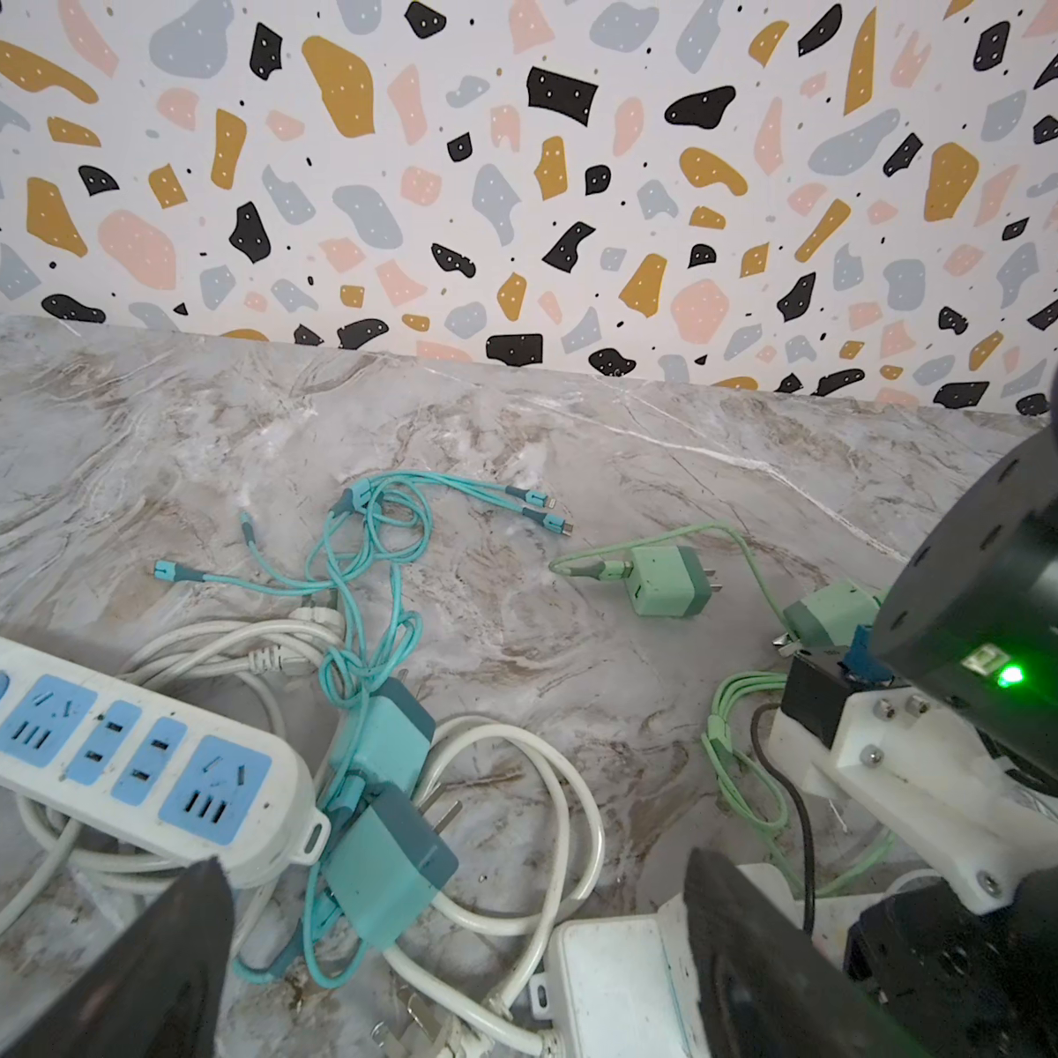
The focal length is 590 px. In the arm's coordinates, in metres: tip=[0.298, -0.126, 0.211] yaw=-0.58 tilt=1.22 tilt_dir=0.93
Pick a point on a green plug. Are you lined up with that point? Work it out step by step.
Green plug: at (668, 585)
Going straight down, the gripper lands at: (381, 1035)
Gap right in the picture ≈ 0.163 m
Gap up in the picture ≈ 0.217 m
Picture right, in the arm's axes = (cos(yaw), sin(yaw)) = (cos(-0.58), sin(-0.58)) = (0.836, -0.548)
Picture up, in the arm's axes = (-sin(yaw), cos(yaw)) = (0.548, 0.836)
Move = gap right × picture right + gap up × picture up = 0.163 × (0.836, -0.548) + 0.217 × (0.548, 0.836) = (0.255, 0.092) m
Goal = tip + move = (0.298, -0.126) + (0.255, 0.092) = (0.553, -0.034) m
Distance to move = √(0.255² + 0.092²) = 0.271 m
Lined up (within 0.02 m)? 0.271 ≥ 0.02, so no
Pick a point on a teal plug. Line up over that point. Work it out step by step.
Teal plug: at (392, 865)
Going straight down, the gripper lands at: (381, 1035)
Gap right in the picture ≈ -0.003 m
Gap up in the picture ≈ 0.048 m
Picture right, in the arm's axes = (cos(yaw), sin(yaw)) = (cos(-0.58), sin(-0.58)) = (0.836, -0.548)
Picture up, in the arm's axes = (-sin(yaw), cos(yaw)) = (0.548, 0.836)
Move = gap right × picture right + gap up × picture up = -0.003 × (0.836, -0.548) + 0.048 × (0.548, 0.836) = (0.024, 0.042) m
Goal = tip + move = (0.298, -0.126) + (0.024, 0.042) = (0.322, -0.084) m
Distance to move = √(0.024² + 0.042²) = 0.048 m
Lined up already (within 0.02 m)? 0.048 ≥ 0.02, so no
